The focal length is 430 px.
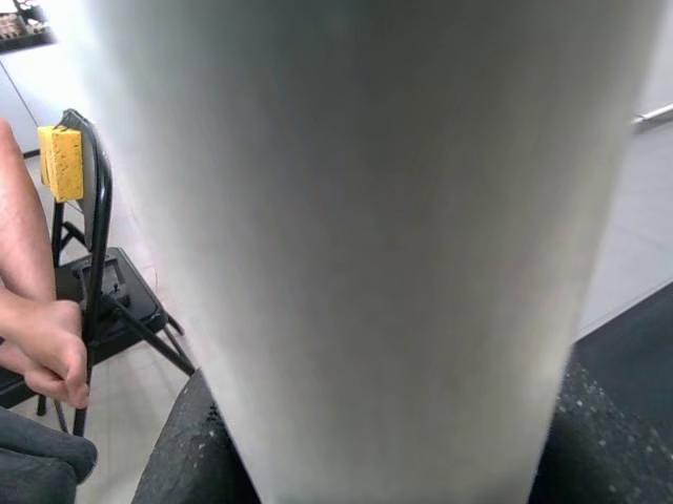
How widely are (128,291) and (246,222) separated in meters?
0.894

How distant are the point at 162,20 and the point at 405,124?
25 millimetres

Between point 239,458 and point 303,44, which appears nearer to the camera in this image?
point 303,44

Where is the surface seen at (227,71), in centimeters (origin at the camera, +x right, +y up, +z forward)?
(-1.0, 1.7, 4.1)

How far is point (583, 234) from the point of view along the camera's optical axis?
0.050 m

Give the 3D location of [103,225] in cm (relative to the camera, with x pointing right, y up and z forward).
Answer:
(-38.2, 3.2, 70.5)

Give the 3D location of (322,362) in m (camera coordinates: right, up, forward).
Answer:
(-0.001, -0.015, 0.053)

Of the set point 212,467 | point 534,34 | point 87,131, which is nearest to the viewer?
point 534,34

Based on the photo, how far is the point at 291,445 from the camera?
0.062m

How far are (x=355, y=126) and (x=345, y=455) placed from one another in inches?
1.83

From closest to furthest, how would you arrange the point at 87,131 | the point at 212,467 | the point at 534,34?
the point at 534,34 < the point at 212,467 < the point at 87,131

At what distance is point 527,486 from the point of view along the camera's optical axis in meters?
0.066

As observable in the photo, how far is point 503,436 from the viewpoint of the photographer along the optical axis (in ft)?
0.197

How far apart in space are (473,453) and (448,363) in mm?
19

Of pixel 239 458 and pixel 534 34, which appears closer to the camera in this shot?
pixel 534 34

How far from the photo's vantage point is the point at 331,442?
60 mm

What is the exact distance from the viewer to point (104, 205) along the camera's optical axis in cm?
69.3

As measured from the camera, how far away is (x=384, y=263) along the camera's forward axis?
0.152ft

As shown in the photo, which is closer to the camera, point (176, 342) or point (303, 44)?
point (303, 44)

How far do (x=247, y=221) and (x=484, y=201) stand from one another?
0.025 m

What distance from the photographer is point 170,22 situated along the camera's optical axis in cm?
3.9

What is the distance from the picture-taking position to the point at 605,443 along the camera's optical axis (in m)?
0.060
